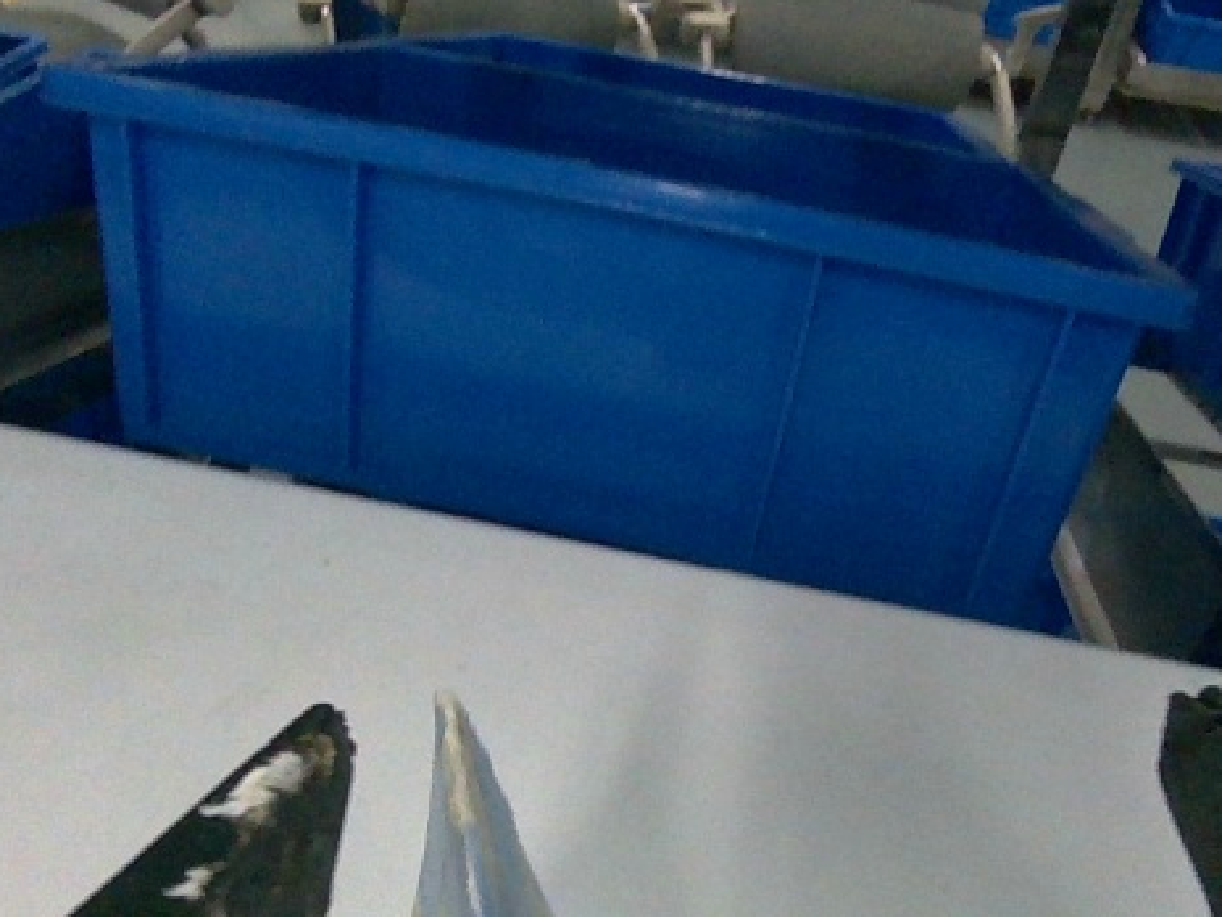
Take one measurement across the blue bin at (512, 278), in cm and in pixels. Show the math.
Physical size: about 43.1 cm
Edge pixels: (99, 194), (1108, 399)
Size in the image = sqrt((1108 - 99)^2 + (399 - 194)^2) = 1030 px
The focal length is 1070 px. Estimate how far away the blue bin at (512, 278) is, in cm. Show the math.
Distance from the camera = focal length * physical size / size in the image = 1070 * 43.1 / 1030 = 44.8 cm
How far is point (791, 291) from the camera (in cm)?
41.9
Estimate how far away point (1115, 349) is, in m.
0.420
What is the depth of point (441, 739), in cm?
15.1
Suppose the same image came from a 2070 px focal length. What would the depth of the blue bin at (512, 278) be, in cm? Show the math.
Distance from the camera = focal length * physical size / size in the image = 2070 * 43.1 / 1030 = 86.6 cm
